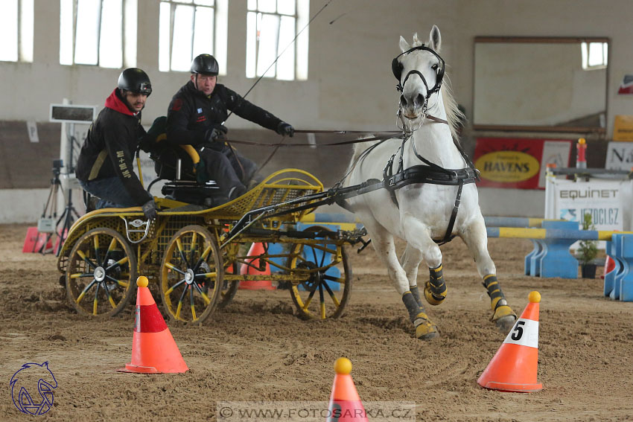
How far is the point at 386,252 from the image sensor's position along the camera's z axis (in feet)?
37.3

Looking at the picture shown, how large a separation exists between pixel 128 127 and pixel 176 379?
3777mm

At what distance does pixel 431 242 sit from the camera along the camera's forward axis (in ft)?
31.0

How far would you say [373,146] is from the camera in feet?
38.3

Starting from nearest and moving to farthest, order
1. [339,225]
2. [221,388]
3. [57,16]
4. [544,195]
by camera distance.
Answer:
[221,388] < [339,225] < [57,16] < [544,195]

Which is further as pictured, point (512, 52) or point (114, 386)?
point (512, 52)

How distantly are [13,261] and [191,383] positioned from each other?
12998 millimetres

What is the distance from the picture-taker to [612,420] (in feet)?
21.6

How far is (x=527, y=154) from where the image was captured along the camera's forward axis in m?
34.5

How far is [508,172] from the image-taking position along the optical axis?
1368 inches

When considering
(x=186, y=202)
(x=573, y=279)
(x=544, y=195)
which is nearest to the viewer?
(x=186, y=202)

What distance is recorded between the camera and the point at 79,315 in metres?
11.7

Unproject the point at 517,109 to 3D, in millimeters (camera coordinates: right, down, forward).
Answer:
(4609, -2343, 34906)

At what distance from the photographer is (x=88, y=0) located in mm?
28937

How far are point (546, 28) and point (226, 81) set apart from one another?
7.94 m

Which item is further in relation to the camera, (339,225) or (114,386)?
(339,225)

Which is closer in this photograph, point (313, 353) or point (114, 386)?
point (114, 386)

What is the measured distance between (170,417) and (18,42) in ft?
73.2

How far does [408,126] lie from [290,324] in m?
2.22

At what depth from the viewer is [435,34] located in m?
9.46

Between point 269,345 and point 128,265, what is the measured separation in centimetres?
225

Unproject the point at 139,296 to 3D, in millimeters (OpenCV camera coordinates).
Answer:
(-957, 464, 8227)

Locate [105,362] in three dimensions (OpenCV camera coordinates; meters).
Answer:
(-1.20, 0.86, 8.65)
